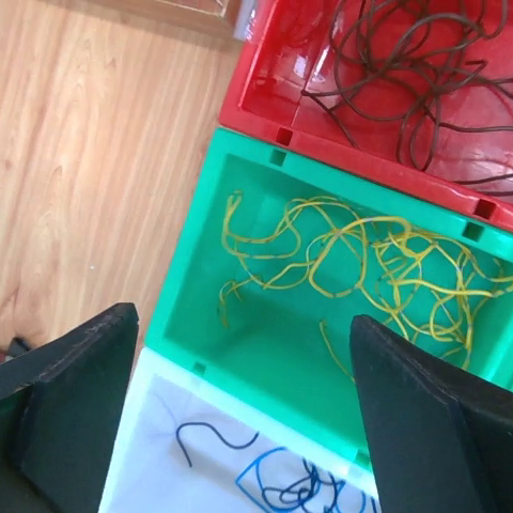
the green plastic bin at pixel column 263, row 358 L/R of the gripper:
right
the green plastic bin at pixel column 263, row 358 offset from fingertips along pointing direction:
44 mm
